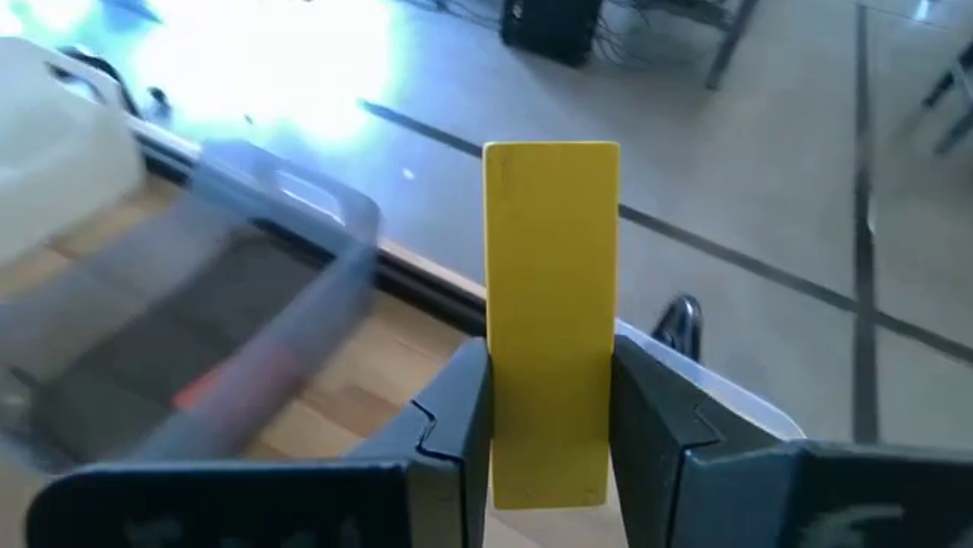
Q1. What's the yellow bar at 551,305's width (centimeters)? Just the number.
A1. 2.4

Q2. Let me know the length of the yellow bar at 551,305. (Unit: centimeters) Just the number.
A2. 7.2

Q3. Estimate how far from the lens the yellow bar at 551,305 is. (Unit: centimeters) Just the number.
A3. 9.4

